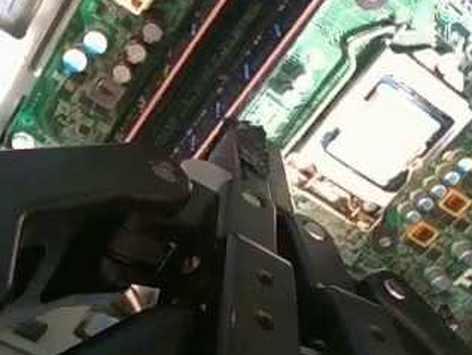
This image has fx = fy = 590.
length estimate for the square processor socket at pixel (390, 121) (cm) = 6
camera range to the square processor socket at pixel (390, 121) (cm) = 22
